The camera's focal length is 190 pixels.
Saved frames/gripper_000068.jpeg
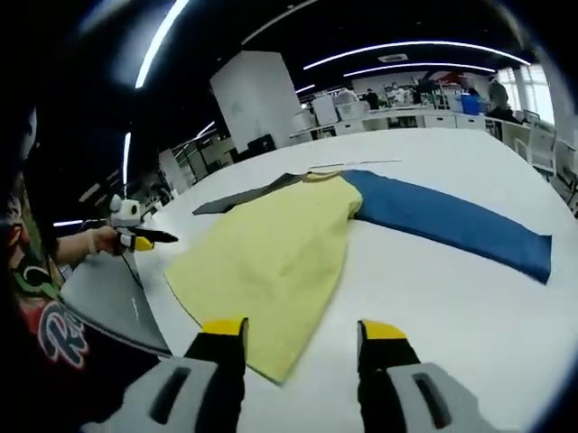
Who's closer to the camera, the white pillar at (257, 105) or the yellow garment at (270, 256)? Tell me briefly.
The yellow garment is the nearer one.
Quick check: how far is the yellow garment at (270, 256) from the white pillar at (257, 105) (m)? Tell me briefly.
Close to 2.99 m.
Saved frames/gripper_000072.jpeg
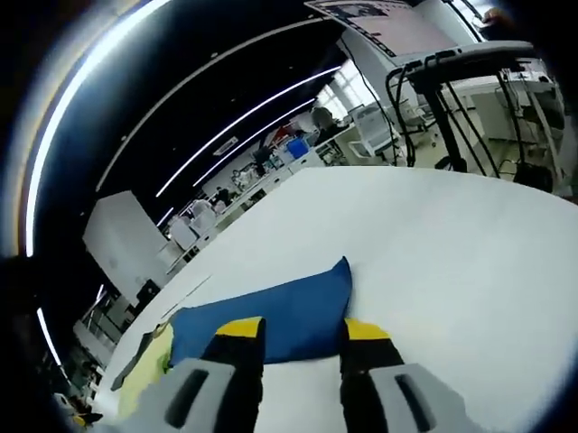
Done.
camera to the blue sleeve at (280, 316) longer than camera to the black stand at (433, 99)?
No
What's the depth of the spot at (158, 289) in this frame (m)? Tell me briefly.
Somewhere near 2.15 m.
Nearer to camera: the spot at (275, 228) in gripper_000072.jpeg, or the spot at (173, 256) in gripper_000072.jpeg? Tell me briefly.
It's the spot at (275, 228) in gripper_000072.jpeg.
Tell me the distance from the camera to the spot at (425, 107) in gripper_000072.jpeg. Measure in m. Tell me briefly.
About 2.19 m from the camera.
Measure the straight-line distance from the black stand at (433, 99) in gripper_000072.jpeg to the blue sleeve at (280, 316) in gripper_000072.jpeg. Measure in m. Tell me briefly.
My estimate is 0.55 m.
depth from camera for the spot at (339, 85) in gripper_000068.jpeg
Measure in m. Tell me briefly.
Maybe 4.77 m.
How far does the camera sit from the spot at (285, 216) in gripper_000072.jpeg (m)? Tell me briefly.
I'd say 0.47 m.
